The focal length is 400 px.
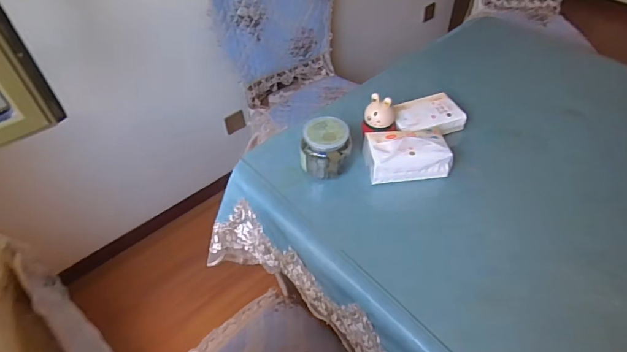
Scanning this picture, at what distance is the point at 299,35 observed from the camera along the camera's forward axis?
1.472m

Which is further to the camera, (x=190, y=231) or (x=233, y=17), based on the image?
(x=190, y=231)

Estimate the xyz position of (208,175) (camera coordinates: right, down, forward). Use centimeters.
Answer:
(-44.8, -0.4, 170.7)

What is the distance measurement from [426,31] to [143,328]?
2.013m

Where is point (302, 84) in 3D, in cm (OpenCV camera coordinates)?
(-4.6, -37.4, 162.5)

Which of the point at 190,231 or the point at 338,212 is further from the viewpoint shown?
the point at 190,231

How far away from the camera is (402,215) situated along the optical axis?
0.846 m

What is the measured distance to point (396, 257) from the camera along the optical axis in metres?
0.842

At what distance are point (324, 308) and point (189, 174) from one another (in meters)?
1.044

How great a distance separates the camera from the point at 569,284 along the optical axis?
0.680m

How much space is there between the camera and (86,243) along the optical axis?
145.6 cm

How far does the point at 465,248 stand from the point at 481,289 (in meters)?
0.083

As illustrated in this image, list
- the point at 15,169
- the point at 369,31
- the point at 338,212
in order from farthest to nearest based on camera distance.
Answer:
1. the point at 369,31
2. the point at 15,169
3. the point at 338,212

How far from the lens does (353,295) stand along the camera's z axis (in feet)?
2.220

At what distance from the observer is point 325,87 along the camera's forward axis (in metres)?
1.586

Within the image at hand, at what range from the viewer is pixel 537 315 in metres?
0.635

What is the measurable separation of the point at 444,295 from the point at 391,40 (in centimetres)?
174.6

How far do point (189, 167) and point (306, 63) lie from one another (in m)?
0.646

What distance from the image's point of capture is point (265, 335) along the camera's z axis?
91.9 cm

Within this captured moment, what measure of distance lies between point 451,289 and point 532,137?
0.389 m

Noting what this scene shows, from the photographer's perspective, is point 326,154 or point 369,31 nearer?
point 326,154

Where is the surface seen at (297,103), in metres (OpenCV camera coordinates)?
(-0.060, -0.274, 1.518)

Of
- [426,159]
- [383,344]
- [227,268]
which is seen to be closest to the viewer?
[383,344]
